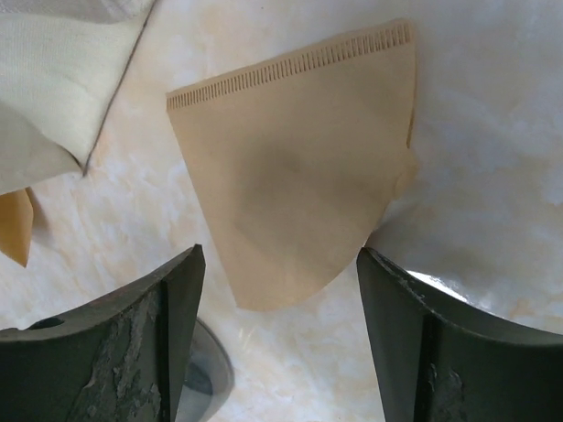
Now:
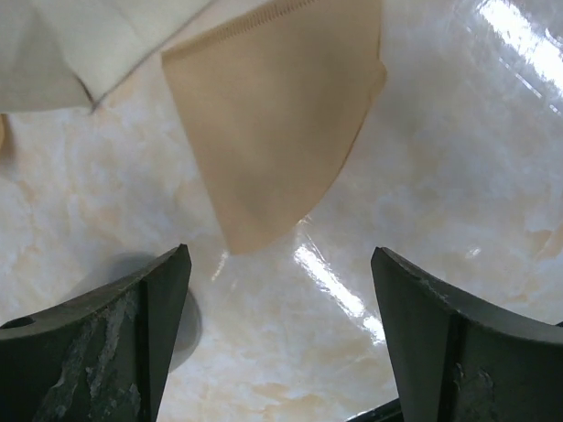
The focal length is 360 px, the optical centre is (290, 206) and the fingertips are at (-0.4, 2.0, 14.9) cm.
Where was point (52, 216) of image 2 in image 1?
[88, 276]
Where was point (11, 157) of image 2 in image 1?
[46, 229]
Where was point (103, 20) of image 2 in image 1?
[54, 88]
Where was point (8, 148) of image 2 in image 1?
[42, 222]
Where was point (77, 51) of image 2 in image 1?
[49, 123]
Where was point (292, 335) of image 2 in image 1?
[316, 367]
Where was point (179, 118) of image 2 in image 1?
[150, 162]
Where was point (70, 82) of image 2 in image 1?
[54, 152]
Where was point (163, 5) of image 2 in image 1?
[97, 56]
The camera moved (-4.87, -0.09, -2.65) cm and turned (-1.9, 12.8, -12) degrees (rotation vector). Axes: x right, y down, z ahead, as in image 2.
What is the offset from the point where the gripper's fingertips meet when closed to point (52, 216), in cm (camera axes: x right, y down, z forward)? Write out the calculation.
In image 1: (88, 276)
Lens distortion: small
With the camera's turn undone = (88, 276) rotated by (1.9, -12.8, 12) degrees = (-45, 215)
Parallax in x = -45 - 52 = -97 px
Pixels from centre = -45 - 290 = -335 px
Depth = (focal length * move right - pixels from centre * move ahead) / parallax = (360 * (-4.87) - (-335) * (-2.65)) / (-97) = (-1753.2 - 887.75) / (-97) = -2640.95 / (-97) = 27.2 cm
Right of the camera ~ -18.2 cm
Down from the camera ~ 0.8 cm
Offset = (right, down, depth) - fingertips = (-18.2, 0.8, 27.2) - (-0.4, 2.0, 14.9) = (-17.8, -1.2, 12.3) cm
Between the fingers? no
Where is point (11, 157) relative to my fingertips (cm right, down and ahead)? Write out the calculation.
In image 1: (46, 229)
Lens distortion: small
With the camera's turn undone = (46, 229) rotated by (1.9, -12.8, 12) degrees = (-93, 149)
Parallax in x = -93 - 11 = -104 px
Pixels from centre = -93 - 290 = -383 px
Depth = (focal length * move right - pixels from centre * move ahead) / parallax = (360 * (-4.87) - (-383) * (-2.65)) / (-104) = (-1753.2 - 1014.95) / (-104) = -2768.15 / (-104) = 26.6 cm
Right of the camera ~ -20.9 cm
Down from the camera ~ -3.6 cm
Offset = (right, down, depth) - fingertips = (-20.9, -3.6, 26.6) - (-0.4, 2.0, 14.9) = (-20.5, -5.6, 11.7) cm
Between the fingers? no
